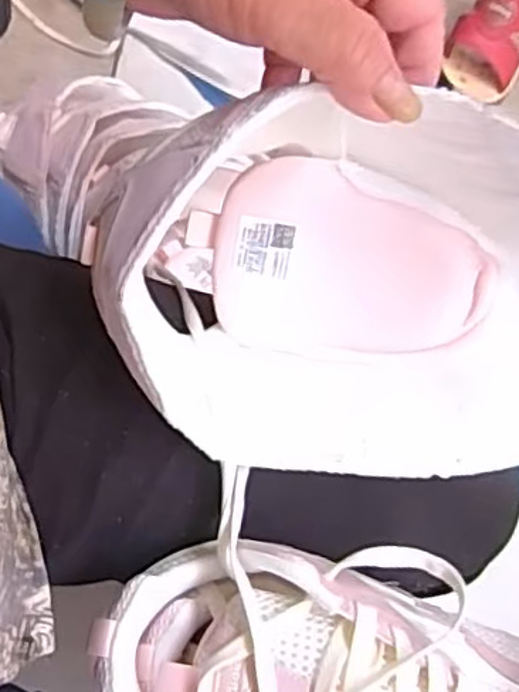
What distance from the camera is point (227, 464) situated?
1.089 ft

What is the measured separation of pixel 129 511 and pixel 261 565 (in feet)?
0.218

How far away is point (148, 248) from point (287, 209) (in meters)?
0.090

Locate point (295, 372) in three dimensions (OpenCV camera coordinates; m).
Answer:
(0.015, 0.013, 0.363)

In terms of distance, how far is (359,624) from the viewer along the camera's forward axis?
0.317m

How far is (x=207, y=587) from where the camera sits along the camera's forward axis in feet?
1.184

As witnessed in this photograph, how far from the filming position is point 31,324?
1.153 feet

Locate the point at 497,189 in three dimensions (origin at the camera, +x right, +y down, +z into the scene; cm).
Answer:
(8.7, -5.6, 32.4)

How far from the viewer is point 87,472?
1.130 ft

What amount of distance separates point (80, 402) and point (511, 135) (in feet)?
0.631

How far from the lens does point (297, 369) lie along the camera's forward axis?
0.363 metres

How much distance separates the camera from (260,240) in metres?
0.353

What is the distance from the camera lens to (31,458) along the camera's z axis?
0.337 meters

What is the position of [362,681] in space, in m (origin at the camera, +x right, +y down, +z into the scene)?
(0.040, 0.132, 0.309)

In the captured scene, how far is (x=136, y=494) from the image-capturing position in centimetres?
35.1
